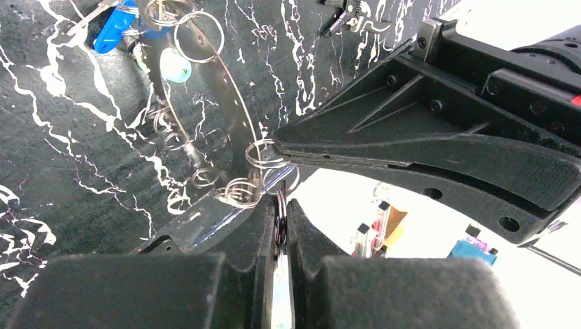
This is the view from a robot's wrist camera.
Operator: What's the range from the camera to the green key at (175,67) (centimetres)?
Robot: It's about 25.5 centimetres away.
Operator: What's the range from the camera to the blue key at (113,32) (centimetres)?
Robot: It's about 20.8 centimetres away.
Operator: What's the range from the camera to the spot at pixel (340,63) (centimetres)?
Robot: It's about 42.9 centimetres away.
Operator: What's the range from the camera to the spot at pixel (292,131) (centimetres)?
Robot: It's about 15.0 centimetres away.
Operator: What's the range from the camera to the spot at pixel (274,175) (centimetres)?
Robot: It's about 44.2 centimetres away.
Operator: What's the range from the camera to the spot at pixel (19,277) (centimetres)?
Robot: It's about 24.5 centimetres away.
